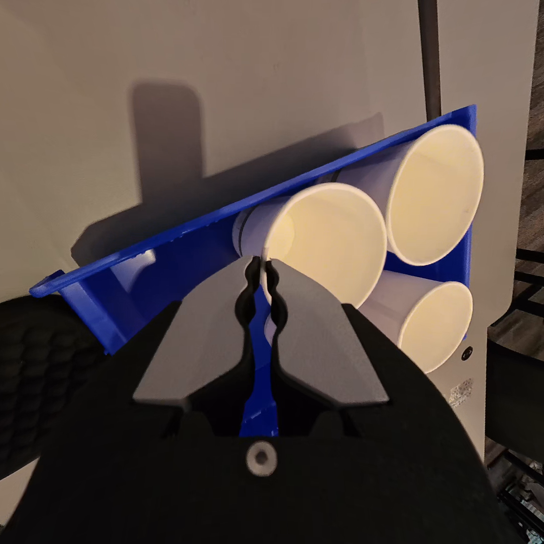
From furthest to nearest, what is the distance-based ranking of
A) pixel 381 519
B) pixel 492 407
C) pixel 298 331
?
1. pixel 492 407
2. pixel 298 331
3. pixel 381 519

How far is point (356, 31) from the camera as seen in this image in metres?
0.236

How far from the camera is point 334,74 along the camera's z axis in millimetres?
239

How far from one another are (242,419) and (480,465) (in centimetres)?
23.9

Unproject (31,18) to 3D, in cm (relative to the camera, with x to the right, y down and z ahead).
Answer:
(-14.4, -15.1, 15.3)

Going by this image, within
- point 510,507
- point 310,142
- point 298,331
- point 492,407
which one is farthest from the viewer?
point 510,507

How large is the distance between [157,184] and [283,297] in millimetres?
166

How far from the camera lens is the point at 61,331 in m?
0.189

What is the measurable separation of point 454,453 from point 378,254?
0.434 feet

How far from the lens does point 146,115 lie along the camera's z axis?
0.190 m

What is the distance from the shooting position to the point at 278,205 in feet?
0.491

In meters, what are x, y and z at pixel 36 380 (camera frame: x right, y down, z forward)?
(-0.185, 0.086, 0.191)

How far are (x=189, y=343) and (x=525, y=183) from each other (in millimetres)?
2268

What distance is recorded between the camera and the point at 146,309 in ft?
0.746

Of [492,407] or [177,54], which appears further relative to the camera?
[492,407]

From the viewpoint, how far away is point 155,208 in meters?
0.209

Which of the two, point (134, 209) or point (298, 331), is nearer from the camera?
point (298, 331)

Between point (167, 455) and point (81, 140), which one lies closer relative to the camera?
point (167, 455)

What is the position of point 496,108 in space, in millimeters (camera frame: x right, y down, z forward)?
(276, -201, 335)

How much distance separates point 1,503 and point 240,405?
0.334 m

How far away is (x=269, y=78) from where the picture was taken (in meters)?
0.218

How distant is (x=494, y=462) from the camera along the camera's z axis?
3.047 metres

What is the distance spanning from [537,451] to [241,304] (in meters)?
1.279
